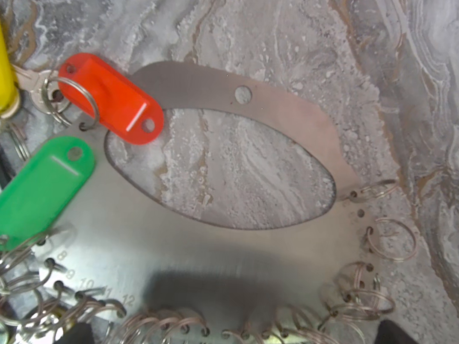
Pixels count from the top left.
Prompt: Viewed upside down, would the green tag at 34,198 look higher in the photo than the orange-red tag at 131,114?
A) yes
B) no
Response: A)

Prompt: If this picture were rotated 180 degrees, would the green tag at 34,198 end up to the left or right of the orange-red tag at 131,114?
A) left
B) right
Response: B)

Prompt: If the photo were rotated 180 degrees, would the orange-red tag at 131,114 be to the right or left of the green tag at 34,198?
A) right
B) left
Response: B)

